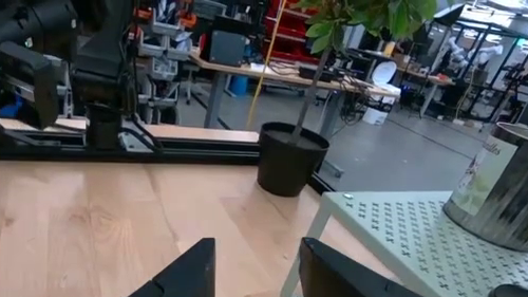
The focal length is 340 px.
end effector to the stand at column 411, row 233 axial ... 14.7 centimetres
lateral correction for the stand at column 411, row 233 ... right
